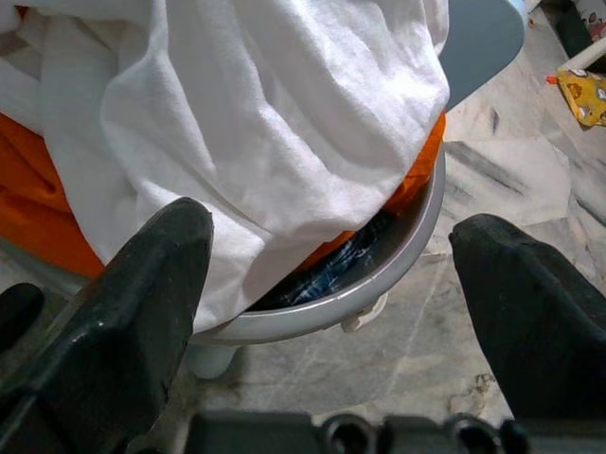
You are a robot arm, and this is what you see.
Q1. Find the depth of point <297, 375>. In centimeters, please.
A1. 77.4

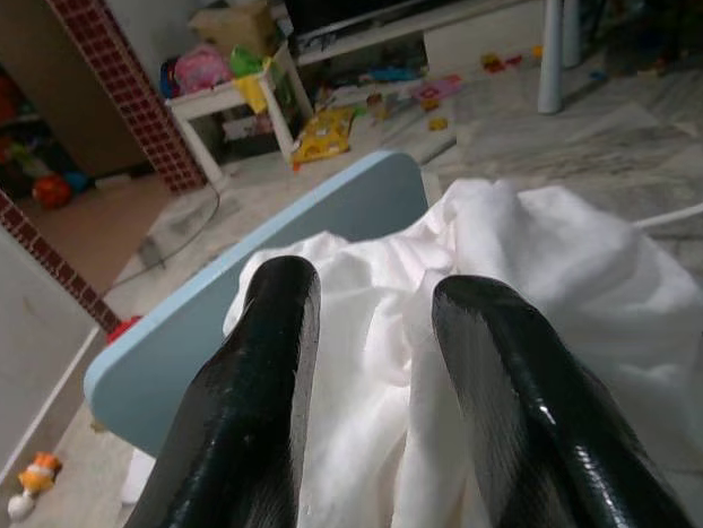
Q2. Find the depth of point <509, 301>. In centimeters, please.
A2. 7.9

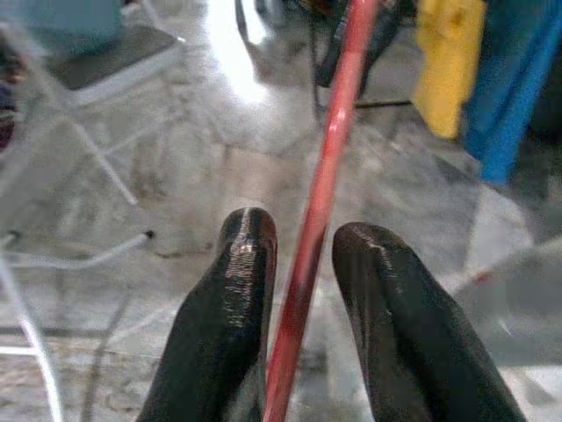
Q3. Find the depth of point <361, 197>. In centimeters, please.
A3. 109.6

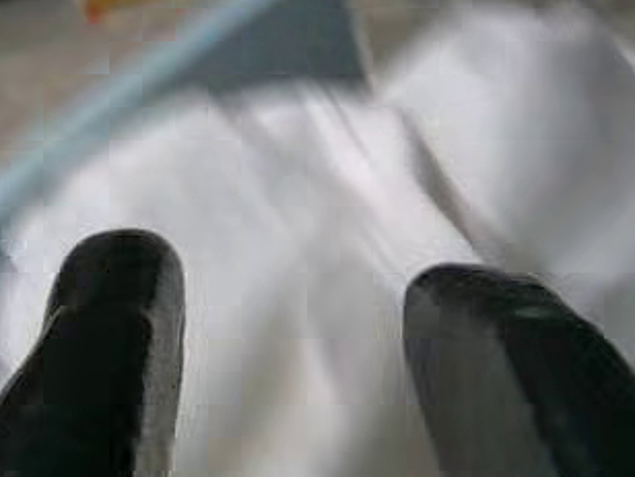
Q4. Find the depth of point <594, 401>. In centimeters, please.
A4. 6.8

